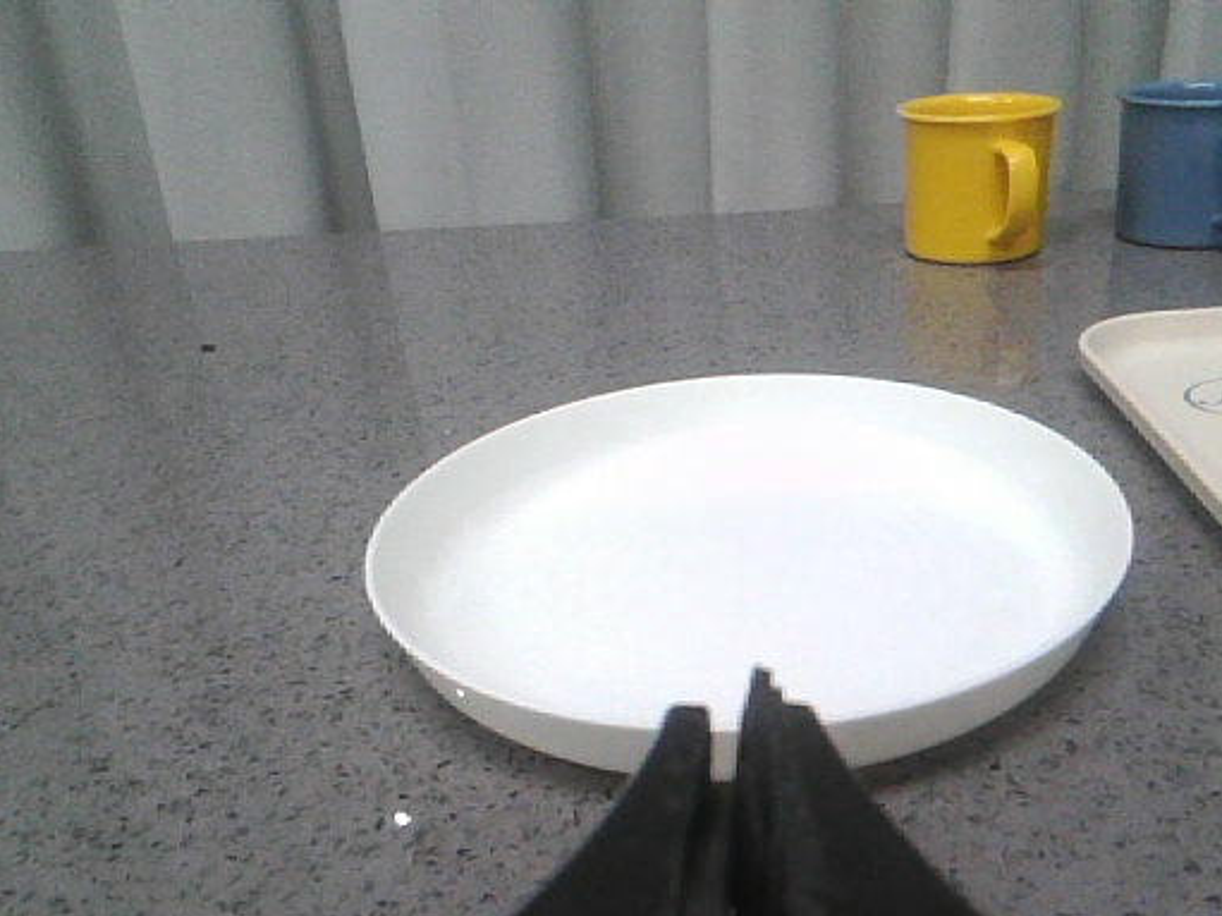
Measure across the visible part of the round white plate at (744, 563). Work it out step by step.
True span: about 16.9 cm
Edge pixels: (370, 601), (1131, 547)
Apparent span = sqrt((1131 - 370)^2 + (601 - 547)^2) = 763 px
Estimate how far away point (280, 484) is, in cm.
37.2
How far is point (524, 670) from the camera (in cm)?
26.3
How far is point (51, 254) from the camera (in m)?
0.682
